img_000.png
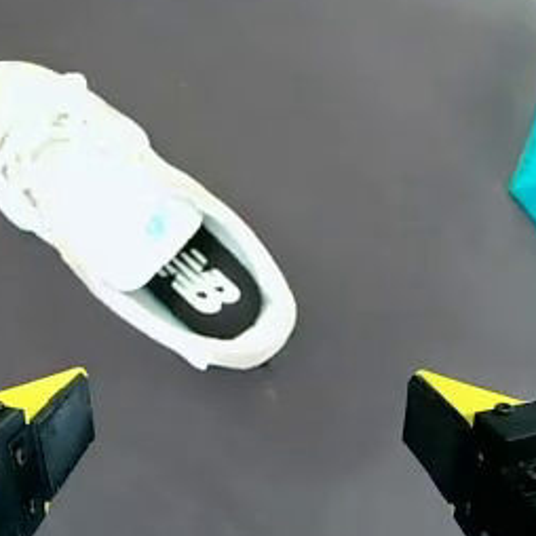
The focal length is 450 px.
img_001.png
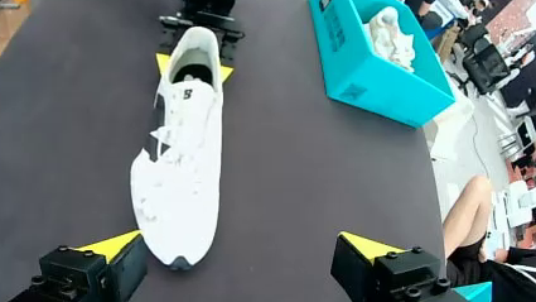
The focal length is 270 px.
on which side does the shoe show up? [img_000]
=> Left
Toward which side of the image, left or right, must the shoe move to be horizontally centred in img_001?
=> Right
